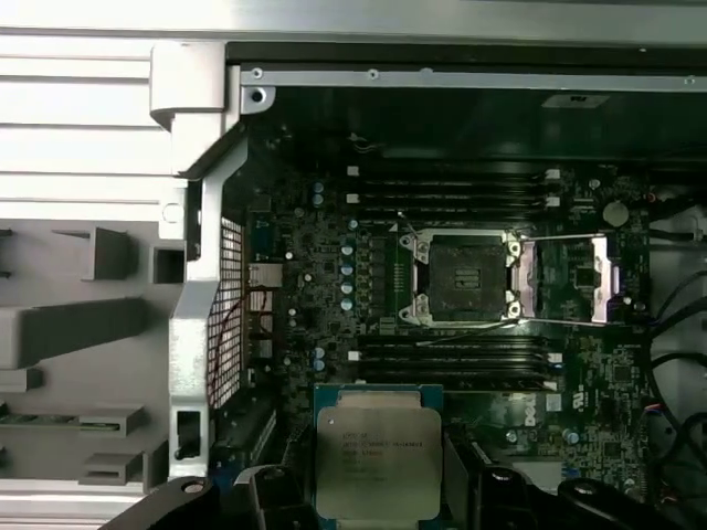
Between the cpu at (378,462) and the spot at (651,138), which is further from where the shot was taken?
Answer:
the spot at (651,138)
